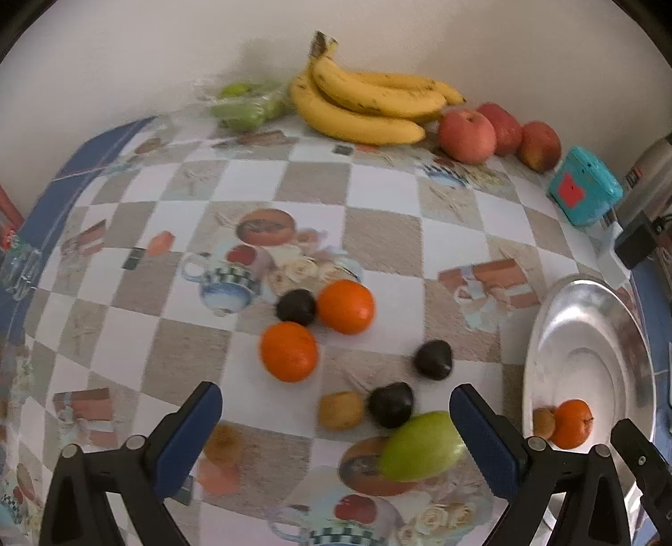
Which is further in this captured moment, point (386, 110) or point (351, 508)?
point (386, 110)

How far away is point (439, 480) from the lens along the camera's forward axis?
0.128 meters

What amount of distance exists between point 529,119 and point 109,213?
2.017ft

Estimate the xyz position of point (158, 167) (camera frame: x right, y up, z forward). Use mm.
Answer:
(-220, 139, 274)

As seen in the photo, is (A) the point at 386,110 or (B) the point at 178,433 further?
(A) the point at 386,110

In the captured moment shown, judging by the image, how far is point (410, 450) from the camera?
4.52 inches

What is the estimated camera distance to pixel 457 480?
0.128 m

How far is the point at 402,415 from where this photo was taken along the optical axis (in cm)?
13.7

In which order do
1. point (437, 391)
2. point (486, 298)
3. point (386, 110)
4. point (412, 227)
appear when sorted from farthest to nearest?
point (386, 110), point (412, 227), point (486, 298), point (437, 391)

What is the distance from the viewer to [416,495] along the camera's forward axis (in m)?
0.124

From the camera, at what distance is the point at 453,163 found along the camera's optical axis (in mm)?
286

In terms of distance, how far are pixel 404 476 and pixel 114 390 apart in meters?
0.214

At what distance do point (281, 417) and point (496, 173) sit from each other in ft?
1.140

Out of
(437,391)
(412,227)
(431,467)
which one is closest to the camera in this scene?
(431,467)

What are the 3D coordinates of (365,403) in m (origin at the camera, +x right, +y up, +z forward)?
(0.019, -0.081, 0.157)

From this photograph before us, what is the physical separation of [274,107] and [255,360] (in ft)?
0.986

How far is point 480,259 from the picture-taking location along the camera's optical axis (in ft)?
0.706

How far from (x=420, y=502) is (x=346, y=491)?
0.049 metres

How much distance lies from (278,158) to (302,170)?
37 mm

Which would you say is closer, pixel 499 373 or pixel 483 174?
pixel 499 373

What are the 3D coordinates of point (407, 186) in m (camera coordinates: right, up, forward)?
(0.069, 0.086, 0.254)

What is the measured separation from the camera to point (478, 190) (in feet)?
0.859

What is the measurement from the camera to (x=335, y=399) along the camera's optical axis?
141mm
